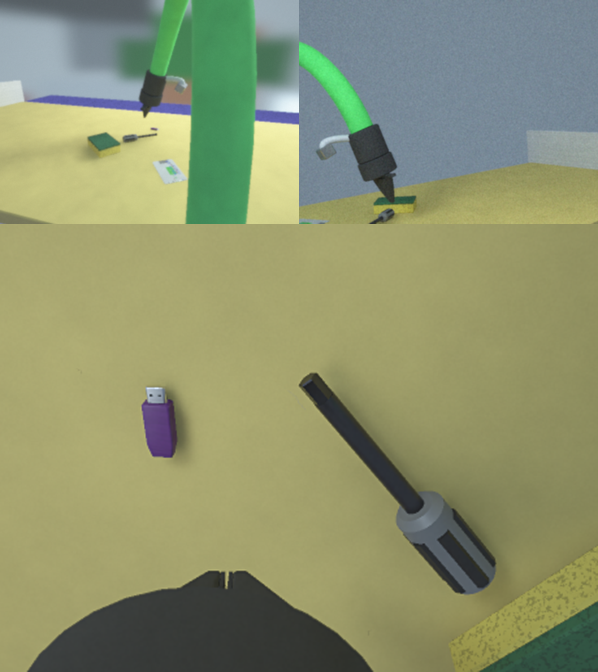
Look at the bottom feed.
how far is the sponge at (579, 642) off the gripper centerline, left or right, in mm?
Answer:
right by 139 millimeters
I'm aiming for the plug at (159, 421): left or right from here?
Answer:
left
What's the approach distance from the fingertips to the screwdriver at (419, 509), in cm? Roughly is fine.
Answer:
~3 centimeters
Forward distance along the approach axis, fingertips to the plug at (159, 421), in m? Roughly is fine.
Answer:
~0.04 meters
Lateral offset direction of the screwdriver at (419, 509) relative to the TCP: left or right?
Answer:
right
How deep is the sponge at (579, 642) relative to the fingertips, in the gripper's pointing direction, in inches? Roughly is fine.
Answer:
~1 inch
